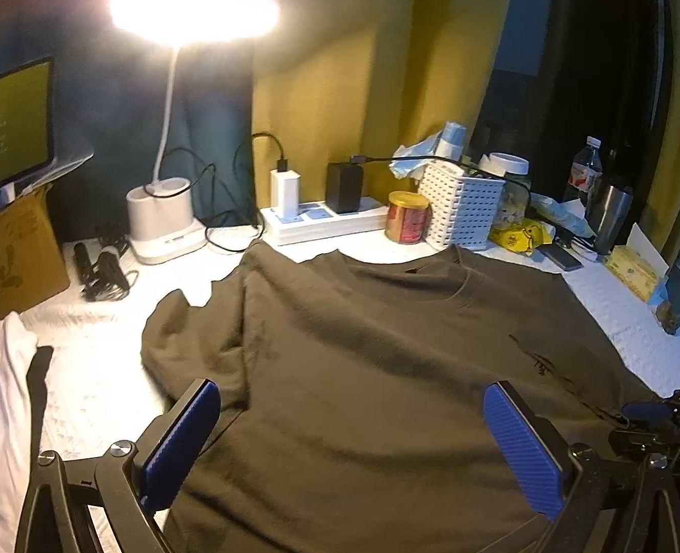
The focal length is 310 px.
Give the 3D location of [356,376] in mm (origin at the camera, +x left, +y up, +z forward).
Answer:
(-13, -79, 239)

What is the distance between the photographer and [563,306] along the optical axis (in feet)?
1.07

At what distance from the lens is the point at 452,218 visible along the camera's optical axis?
0.40 meters

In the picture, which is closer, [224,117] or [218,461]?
[218,461]

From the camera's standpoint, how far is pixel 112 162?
31.0 centimetres

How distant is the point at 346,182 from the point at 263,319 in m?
0.23

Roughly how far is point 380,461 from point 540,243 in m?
0.46

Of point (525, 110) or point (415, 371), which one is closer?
point (415, 371)

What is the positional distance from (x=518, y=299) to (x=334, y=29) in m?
0.39

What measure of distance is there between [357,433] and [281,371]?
0.08 meters

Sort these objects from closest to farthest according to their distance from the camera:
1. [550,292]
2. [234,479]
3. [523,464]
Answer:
[523,464], [234,479], [550,292]

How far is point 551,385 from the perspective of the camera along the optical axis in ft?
0.78

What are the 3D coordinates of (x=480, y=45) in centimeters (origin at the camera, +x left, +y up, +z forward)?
(-18.6, 32.1, 31.0)

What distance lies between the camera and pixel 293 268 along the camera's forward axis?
11.55 inches

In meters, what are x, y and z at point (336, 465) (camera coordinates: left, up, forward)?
(0.003, -0.121, 0.175)

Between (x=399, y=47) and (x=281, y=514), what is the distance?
0.53 m

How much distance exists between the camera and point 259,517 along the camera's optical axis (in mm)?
136

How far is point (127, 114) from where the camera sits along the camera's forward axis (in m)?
0.28

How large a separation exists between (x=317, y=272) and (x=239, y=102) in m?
0.24

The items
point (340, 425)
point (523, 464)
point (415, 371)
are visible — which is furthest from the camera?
point (415, 371)

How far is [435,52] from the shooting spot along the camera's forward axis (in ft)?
1.12

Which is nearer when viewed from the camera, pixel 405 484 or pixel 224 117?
pixel 405 484

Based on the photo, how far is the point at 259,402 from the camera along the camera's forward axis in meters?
0.21
